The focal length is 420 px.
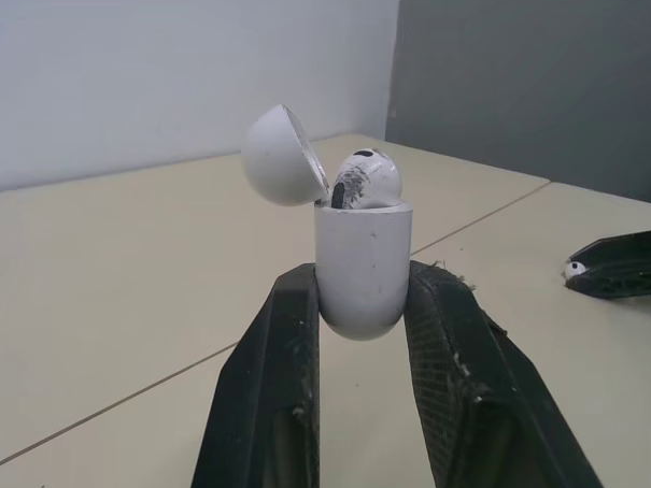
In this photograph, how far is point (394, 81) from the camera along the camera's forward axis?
89.3 centimetres

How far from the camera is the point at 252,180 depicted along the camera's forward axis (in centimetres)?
8.2

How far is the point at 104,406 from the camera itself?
0.689ft

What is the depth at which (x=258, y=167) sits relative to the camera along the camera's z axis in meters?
0.079

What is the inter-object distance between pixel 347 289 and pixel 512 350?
3.1 cm

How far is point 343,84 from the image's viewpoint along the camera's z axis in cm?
81.9

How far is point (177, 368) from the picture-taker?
0.236m

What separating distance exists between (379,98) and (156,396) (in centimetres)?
81.0

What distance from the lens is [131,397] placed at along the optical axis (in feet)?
0.710

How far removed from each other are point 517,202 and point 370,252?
0.502 metres

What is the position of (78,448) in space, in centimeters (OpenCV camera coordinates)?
(-11.1, 9.2, 18.8)

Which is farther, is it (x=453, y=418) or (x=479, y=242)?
(x=479, y=242)

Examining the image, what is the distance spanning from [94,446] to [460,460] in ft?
0.611

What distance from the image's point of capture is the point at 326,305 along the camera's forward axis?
0.086 m

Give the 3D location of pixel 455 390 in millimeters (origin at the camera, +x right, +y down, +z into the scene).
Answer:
(19, 21, 61)

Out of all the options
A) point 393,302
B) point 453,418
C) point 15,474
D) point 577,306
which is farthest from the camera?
point 577,306

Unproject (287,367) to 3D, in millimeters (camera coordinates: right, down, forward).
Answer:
(-6, 18, 63)

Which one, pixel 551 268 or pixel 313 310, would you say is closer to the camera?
pixel 313 310

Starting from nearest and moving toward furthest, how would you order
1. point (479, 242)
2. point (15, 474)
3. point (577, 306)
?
point (15, 474)
point (577, 306)
point (479, 242)

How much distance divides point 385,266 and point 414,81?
0.867m

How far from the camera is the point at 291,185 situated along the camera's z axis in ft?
0.263

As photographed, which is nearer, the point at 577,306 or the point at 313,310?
the point at 313,310

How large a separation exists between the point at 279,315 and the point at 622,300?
34.0 centimetres
